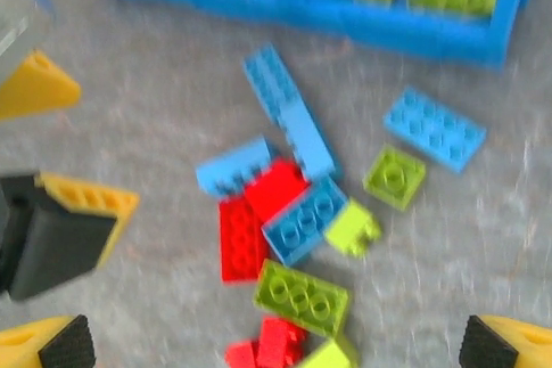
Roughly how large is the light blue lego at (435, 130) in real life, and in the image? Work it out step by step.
Physical span: about 6.4 cm
Opposite edges: (394, 106), (475, 153)
Span in pixels = sqrt((475 - 394)^2 + (153 - 106)^2) = 94 px
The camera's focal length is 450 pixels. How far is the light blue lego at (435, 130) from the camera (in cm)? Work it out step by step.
Depth = focal length * physical span / span in pixels = 450 * 6.4 / 94 = 30.6 cm
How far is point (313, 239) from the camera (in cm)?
31.6
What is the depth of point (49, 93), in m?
0.270
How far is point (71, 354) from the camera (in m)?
0.085
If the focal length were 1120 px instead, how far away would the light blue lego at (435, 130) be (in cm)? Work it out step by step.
Depth = focal length * physical span / span in pixels = 1120 * 6.4 / 94 = 76.3 cm
